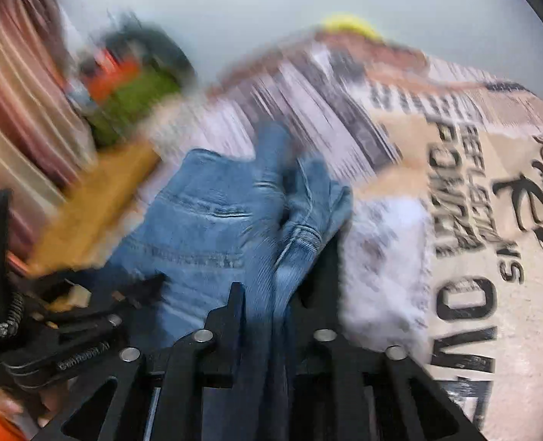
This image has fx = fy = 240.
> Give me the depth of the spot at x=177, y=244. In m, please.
About 0.177 m from the camera.
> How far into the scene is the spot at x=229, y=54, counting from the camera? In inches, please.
Estimated at 41.1 in.
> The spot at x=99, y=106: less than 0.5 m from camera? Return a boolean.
false
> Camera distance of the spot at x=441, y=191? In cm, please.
Roughly 20.5 cm from the viewpoint.
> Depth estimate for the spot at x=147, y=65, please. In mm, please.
Depth: 972 mm.
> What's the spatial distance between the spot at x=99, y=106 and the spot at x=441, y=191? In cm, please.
The distance is about 146.5 cm.
